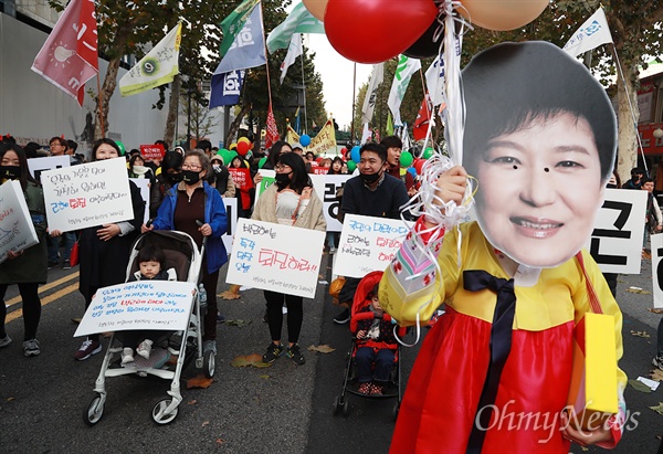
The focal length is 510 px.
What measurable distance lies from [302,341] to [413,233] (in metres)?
3.73

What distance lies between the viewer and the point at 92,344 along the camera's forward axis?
4578mm

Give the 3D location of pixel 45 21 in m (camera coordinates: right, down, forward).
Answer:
(-9.88, -7.11, 17.50)

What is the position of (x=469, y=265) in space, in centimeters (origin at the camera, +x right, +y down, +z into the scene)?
(49, 14, 181)

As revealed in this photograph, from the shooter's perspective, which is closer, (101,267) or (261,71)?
(101,267)

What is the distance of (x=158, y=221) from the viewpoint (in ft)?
14.6

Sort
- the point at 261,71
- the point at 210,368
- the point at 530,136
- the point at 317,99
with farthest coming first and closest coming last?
the point at 317,99 > the point at 261,71 > the point at 210,368 > the point at 530,136

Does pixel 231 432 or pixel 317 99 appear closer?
pixel 231 432

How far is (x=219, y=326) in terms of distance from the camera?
5543 millimetres

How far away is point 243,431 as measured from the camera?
3.41 m

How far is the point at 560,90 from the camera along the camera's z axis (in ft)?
5.55

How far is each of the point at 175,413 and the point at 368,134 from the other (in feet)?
34.3

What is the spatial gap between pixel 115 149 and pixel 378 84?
23.9 ft

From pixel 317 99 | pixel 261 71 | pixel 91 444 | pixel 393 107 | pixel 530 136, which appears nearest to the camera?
pixel 530 136

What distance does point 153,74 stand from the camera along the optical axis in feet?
29.9

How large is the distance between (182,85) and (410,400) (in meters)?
27.1

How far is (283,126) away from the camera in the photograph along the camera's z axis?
46562 mm

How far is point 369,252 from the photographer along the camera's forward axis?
4.62m

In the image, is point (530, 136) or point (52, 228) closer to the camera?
point (530, 136)

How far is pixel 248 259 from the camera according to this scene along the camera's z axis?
4418mm

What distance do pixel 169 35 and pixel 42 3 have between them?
11.3 meters

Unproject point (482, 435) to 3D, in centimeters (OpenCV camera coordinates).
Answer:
(52, 71, 173)

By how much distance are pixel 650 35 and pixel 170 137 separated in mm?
16815
